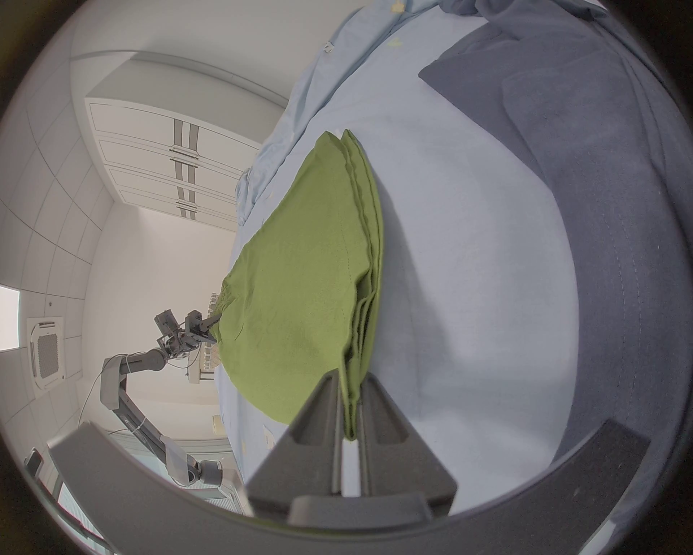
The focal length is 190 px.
### Could you figure out which of the spot at pixel (x=262, y=262) and the spot at pixel (x=453, y=266) is farther away?
1) the spot at pixel (x=453, y=266)
2) the spot at pixel (x=262, y=262)
2

### Could you figure out which of the spot at pixel (x=343, y=255) and the spot at pixel (x=461, y=326) is farther away?
1) the spot at pixel (x=343, y=255)
2) the spot at pixel (x=461, y=326)
1

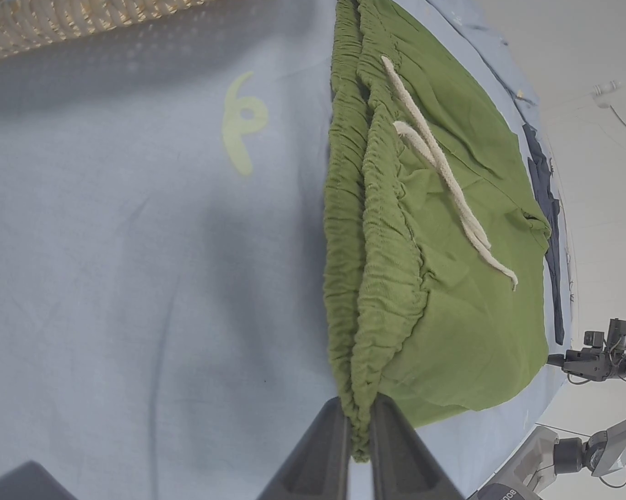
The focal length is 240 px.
### Could you figure out which of the spot at pixel (x=219, y=189) and the spot at pixel (x=515, y=110) is farther away?
1) the spot at pixel (x=219, y=189)
2) the spot at pixel (x=515, y=110)
2

### Could you figure out which of the spot at pixel (x=254, y=396) and the spot at pixel (x=400, y=171) is farther away?
1) the spot at pixel (x=400, y=171)
2) the spot at pixel (x=254, y=396)
1

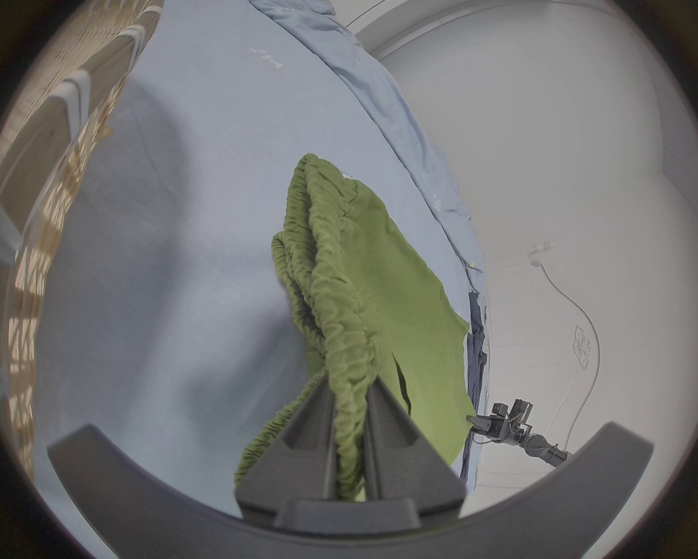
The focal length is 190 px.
### Could you figure out which of the spot at pixel (x=500, y=389) and the spot at pixel (x=216, y=302) is farther away?
1) the spot at pixel (x=216, y=302)
2) the spot at pixel (x=500, y=389)
2

### Could you figure out which of the spot at pixel (x=270, y=370) and the spot at pixel (x=393, y=193) is farther away?
1) the spot at pixel (x=393, y=193)
2) the spot at pixel (x=270, y=370)
1

